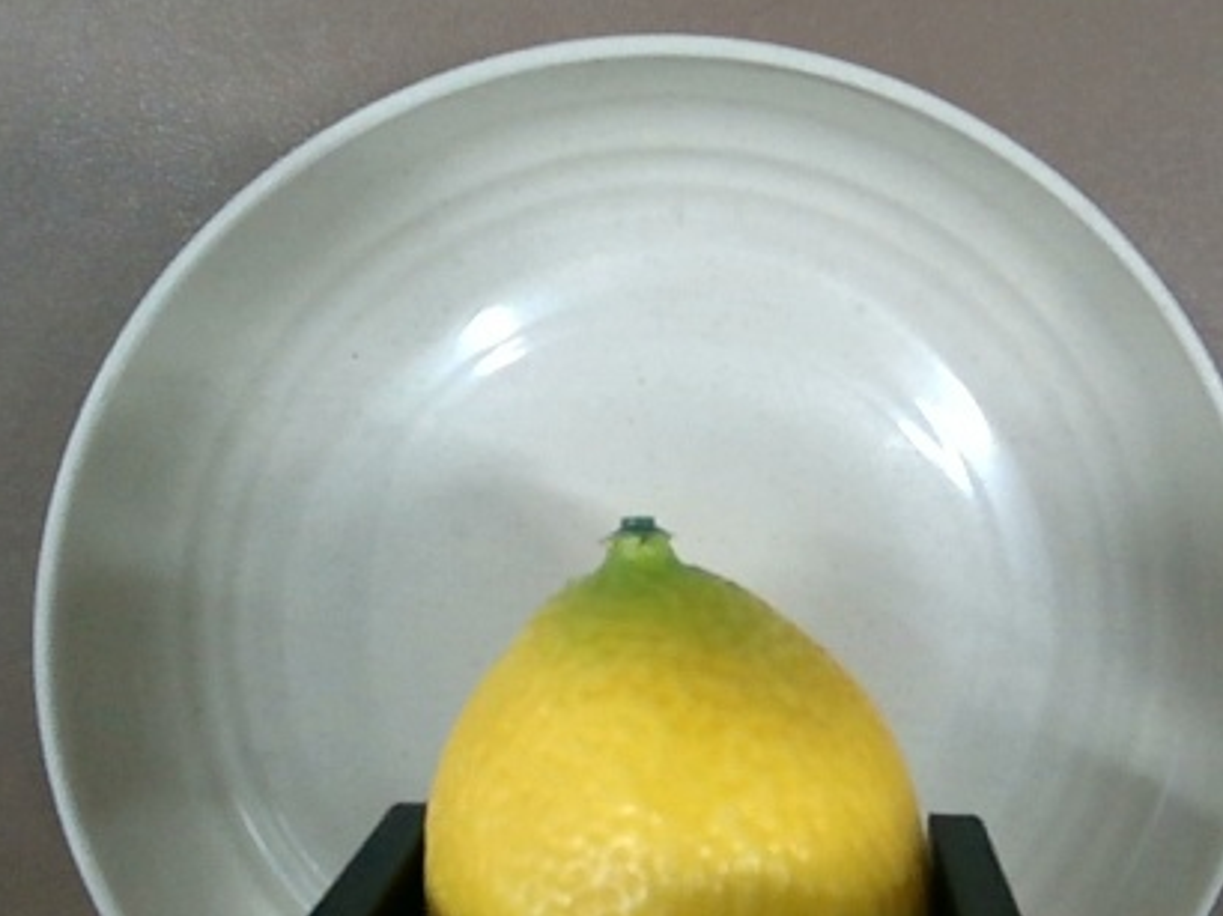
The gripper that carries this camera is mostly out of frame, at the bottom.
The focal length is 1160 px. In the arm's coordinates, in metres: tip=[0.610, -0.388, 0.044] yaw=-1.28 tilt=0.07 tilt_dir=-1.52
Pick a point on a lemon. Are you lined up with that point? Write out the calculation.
Lemon: pixel (678, 854)
Spot straight below the gripper: (685, 894)
Error right in the picture ≈ 0.000 m
Error up in the picture ≈ 0.024 m
Picture right, in the arm's axes = (cos(yaw), sin(yaw)) = (cos(-1.28), sin(-1.28)) = (0.287, -0.958)
Picture up, in the arm's axes = (-sin(yaw), cos(yaw)) = (0.958, 0.287)
Move = error right × picture right + error up × picture up = 0.000 × (0.287, -0.958) + 0.024 × (0.958, 0.287) = (0.023, 0.007) m
Target = tip + move = (0.610, -0.388) + (0.023, 0.007) = (0.633, -0.381) m
Distance to move = √(0.023² + 0.007²) = 0.024 m
Lined up (within 0.02 m)? 0.024 ≥ 0.02, so no
